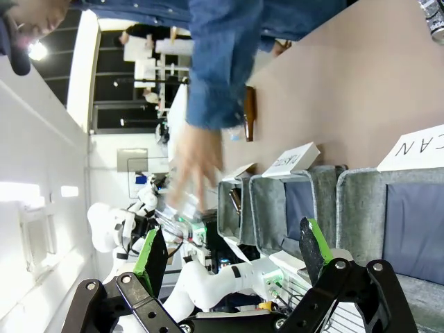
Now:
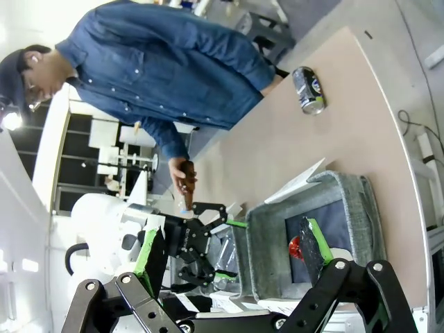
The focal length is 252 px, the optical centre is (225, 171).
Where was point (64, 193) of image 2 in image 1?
[101, 111]
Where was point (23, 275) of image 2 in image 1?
[62, 203]
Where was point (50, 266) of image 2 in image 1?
[90, 187]
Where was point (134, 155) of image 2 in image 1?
[172, 65]
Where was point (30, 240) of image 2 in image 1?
[68, 165]
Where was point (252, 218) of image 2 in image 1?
[345, 182]
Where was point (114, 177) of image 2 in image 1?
[153, 90]
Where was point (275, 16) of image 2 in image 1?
out of view
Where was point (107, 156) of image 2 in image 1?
[144, 69]
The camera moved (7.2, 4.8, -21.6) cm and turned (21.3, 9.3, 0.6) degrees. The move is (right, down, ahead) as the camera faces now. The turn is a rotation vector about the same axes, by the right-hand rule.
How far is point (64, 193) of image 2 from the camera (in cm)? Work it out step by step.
In image 1: (101, 111)
Lens distortion: too large to triangulate
Depth: about 533.6 cm
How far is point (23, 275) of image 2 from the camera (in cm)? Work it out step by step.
In image 1: (62, 203)
Lens distortion: too large to triangulate
Depth: about 270.0 cm
